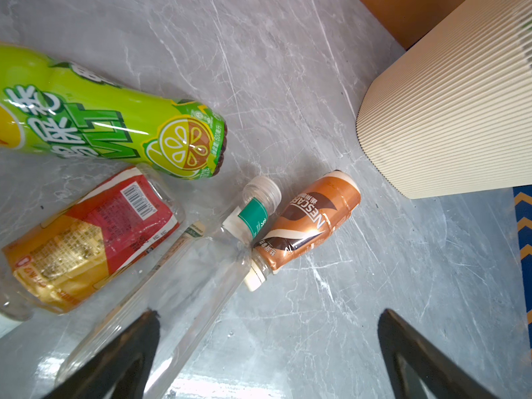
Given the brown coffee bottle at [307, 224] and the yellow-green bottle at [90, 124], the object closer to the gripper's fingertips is the brown coffee bottle.
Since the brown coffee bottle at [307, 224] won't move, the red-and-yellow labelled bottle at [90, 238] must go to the right in the image to meet it.
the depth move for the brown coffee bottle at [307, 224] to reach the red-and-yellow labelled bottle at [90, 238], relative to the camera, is closer
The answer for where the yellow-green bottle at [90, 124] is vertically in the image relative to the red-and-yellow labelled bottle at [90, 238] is up.
